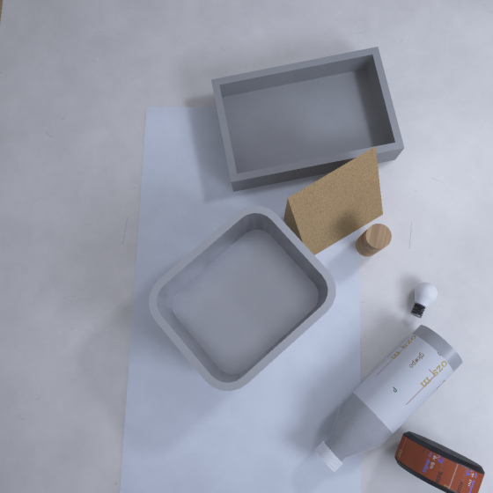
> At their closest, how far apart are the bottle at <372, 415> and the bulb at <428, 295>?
1 centimetre
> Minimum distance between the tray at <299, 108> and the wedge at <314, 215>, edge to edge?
1 centimetre
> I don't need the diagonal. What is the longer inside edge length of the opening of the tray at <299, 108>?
19 centimetres
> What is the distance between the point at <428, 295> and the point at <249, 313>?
21 centimetres
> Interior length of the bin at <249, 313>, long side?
15 centimetres
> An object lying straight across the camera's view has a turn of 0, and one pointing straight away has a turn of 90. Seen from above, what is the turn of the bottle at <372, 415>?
43°
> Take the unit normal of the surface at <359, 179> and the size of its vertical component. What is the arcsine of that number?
30°
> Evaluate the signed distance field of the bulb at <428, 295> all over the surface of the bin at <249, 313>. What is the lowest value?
10 centimetres
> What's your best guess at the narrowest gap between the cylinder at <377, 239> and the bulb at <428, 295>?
6 centimetres
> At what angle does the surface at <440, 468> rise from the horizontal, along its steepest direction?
18°
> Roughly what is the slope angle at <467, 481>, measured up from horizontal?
22°
